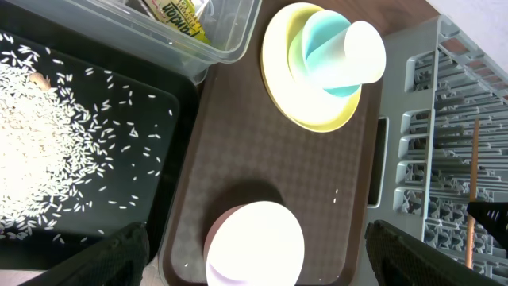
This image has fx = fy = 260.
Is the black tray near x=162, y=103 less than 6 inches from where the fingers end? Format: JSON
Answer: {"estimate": false}
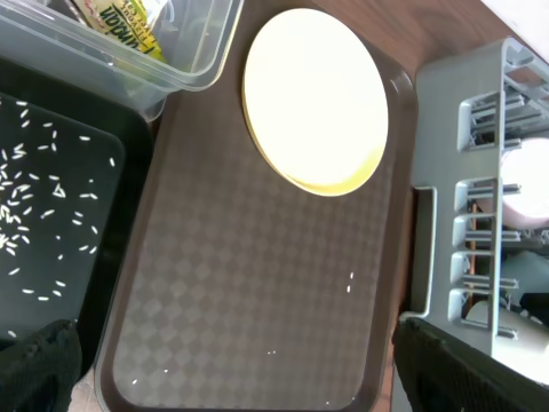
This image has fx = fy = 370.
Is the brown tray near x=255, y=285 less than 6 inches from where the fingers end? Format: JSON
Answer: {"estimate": false}
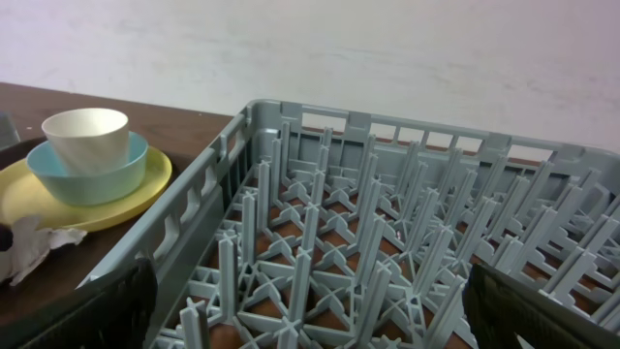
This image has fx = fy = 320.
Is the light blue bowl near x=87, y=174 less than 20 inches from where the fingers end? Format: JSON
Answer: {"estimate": true}
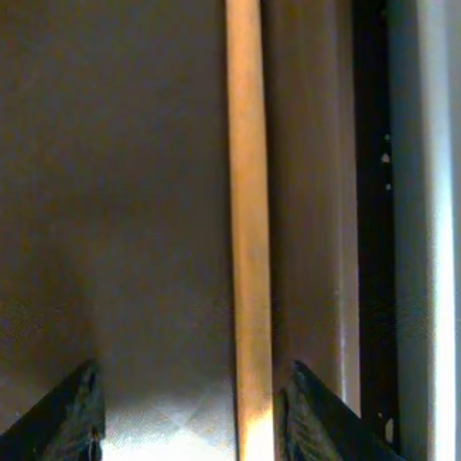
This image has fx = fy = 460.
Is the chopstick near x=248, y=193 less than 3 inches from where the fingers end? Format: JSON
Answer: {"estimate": true}
